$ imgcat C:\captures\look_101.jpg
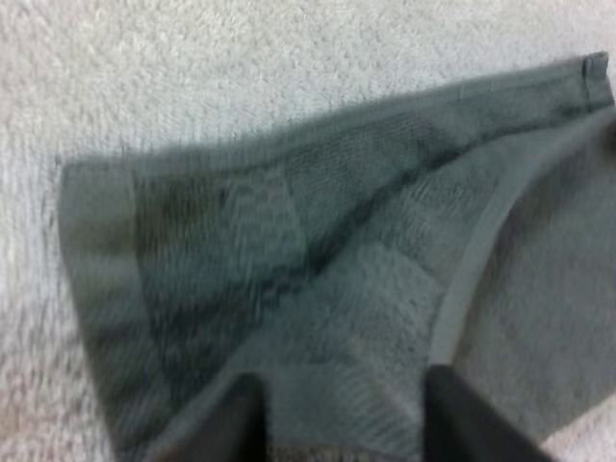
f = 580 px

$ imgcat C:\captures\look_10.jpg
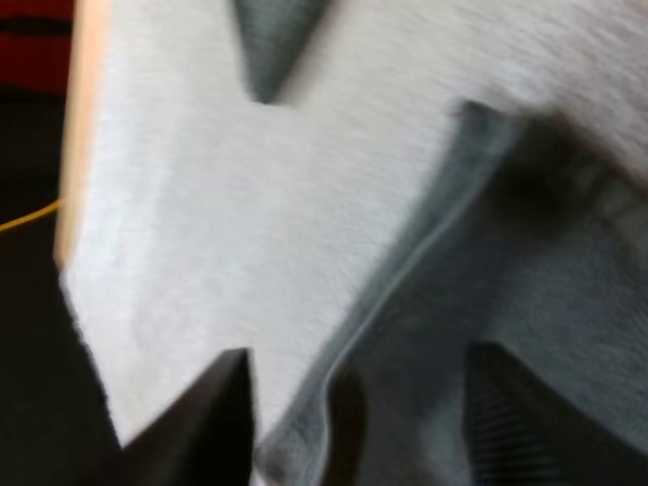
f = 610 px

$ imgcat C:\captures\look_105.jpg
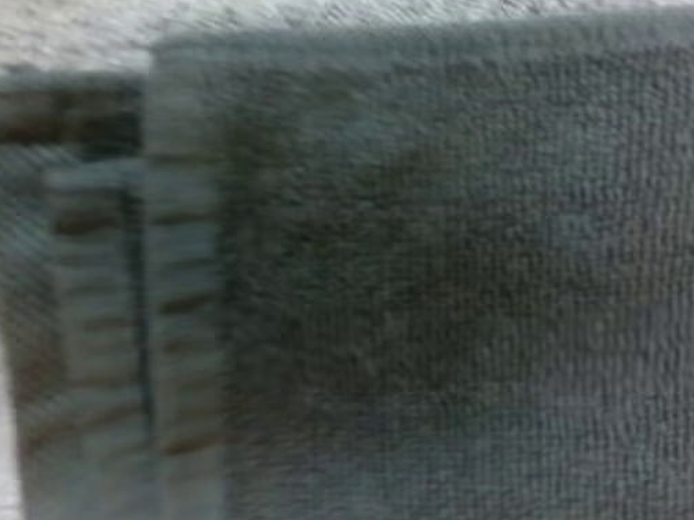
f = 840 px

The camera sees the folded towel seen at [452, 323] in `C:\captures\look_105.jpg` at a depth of 14 centimetres.
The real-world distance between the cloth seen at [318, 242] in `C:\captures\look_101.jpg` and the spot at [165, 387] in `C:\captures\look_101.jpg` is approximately 6 centimetres.
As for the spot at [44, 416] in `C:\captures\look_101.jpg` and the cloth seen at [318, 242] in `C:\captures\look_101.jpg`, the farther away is the cloth seen at [318, 242] in `C:\captures\look_101.jpg`.
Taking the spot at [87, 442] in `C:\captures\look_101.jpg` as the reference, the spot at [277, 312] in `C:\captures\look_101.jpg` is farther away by 3 centimetres.
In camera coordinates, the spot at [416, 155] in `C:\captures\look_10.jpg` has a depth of 17 centimetres.
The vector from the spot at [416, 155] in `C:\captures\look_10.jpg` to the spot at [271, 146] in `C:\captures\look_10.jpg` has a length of 7 centimetres.
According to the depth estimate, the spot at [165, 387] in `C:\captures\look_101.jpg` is 14 centimetres from the camera.
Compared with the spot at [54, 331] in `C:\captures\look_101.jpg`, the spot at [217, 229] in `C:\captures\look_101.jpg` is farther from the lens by 3 centimetres.
